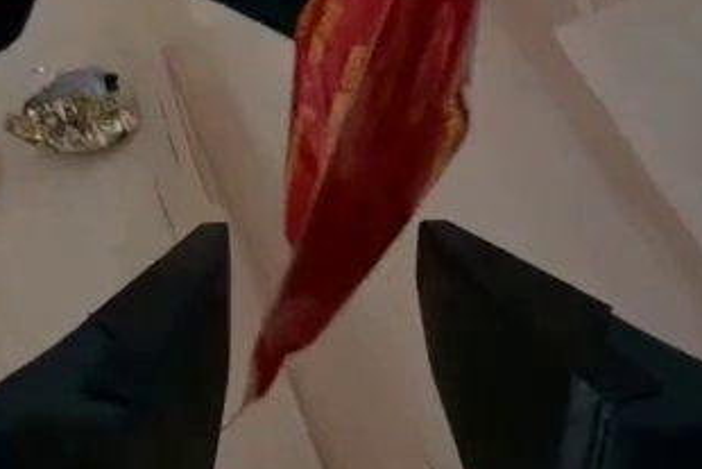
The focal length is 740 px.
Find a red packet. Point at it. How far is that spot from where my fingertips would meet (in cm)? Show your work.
Where the fingertips would meet: pixel (315, 256), depth ≈ 11.0 cm
Red packet: pixel (386, 28), depth ≈ 8.8 cm
Forward = object depth - fingertip depth = 8.8 - 11.0 = -2.2 cm
Right of the fingertips ≈ 0.7 cm
Down from the fingertips ≈ -3.1 cm
Straight-line distance = √(forward² + right² + down²) = √((-2.2)² + 0.7² + (-3.1)²) = 3.9 cm
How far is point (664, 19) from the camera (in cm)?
27.0
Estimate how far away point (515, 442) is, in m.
0.07
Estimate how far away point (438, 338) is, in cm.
9.6
